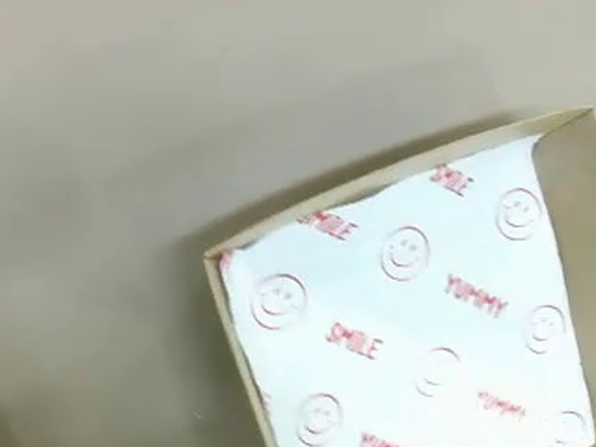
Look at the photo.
[request] distance from camera to the empty lined box @ (423, 347) in inches? Leave out the unit.
[reply] 8.9
[request] Tell me the distance between the camera and the surface at (215, 174). [inches] Leave out the unit.
[reply] 8.1
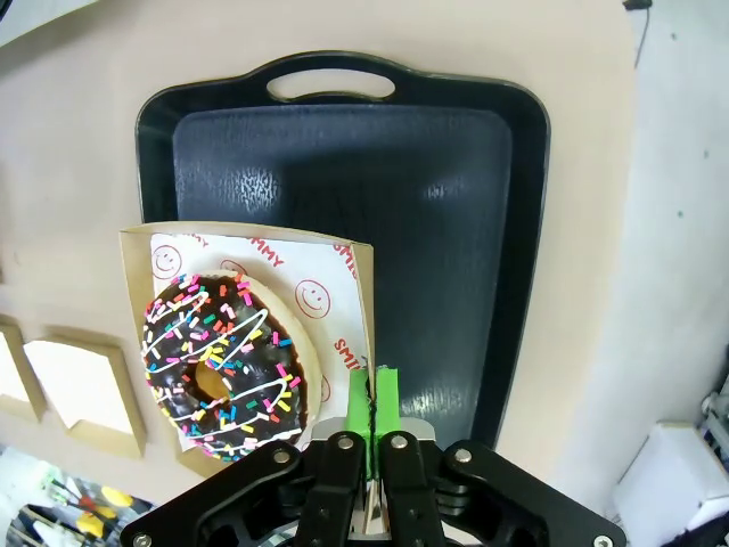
[request] distance from camera to the surface at (11, 274) in inches? Leave out the unit.
[reply] 13.7
[request] Tell me the distance between the camera and the black tray @ (400, 172). [inches] Leave out the unit.
[reply] 10.9
